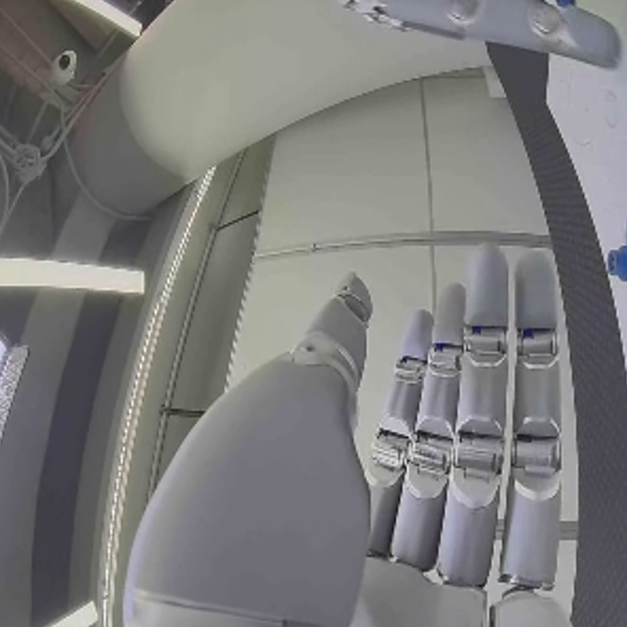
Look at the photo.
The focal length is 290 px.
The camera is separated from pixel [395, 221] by 112 cm.
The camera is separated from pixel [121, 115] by 125 cm.
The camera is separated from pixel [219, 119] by 141 cm.
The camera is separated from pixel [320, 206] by 131 cm.
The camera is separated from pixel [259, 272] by 135 cm.
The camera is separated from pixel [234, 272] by 183 cm.
